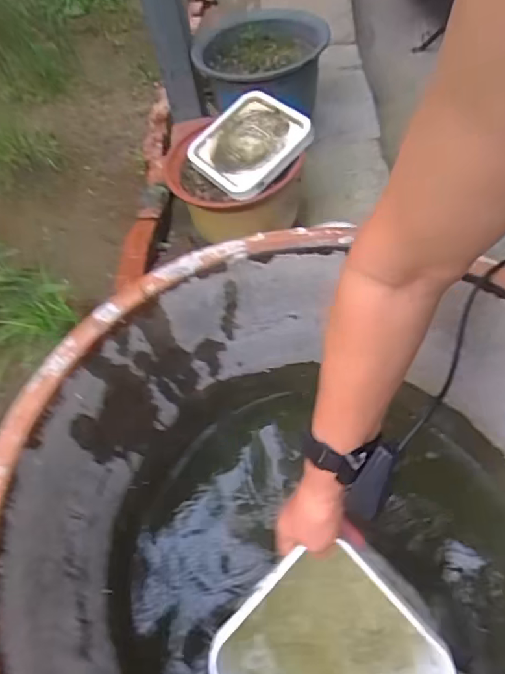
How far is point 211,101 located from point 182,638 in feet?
4.44

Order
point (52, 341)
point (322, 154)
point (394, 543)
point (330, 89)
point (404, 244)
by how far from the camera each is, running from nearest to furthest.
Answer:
point (404, 244) → point (394, 543) → point (52, 341) → point (322, 154) → point (330, 89)

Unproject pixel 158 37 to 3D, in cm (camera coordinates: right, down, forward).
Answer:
(-23.1, -73.3, 124.3)

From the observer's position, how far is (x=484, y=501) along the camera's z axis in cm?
72.5

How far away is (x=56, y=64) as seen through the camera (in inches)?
80.23

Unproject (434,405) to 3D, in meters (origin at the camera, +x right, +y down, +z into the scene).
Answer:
(0.271, 0.102, 0.757)

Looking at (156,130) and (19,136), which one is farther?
(19,136)

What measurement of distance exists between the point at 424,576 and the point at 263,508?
23.1cm

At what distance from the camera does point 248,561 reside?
701 mm

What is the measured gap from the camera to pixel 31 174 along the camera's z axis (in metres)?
1.59

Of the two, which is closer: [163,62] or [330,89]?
[163,62]

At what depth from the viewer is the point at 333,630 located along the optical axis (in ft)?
1.91

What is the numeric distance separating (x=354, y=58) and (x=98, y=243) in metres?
0.96

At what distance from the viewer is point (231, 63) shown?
1293 millimetres

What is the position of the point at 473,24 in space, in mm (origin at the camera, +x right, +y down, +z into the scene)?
(91, -129, 210)

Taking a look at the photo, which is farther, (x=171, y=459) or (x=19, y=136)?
(x=19, y=136)

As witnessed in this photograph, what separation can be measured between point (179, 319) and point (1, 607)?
0.36 metres

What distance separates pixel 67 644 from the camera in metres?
0.53

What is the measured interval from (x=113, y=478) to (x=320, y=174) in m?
0.85

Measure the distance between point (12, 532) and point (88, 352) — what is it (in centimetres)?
20.0

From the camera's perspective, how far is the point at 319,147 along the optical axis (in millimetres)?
1295

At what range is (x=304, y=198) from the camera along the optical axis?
3.787 feet

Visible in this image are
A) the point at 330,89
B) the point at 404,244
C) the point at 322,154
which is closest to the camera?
the point at 404,244
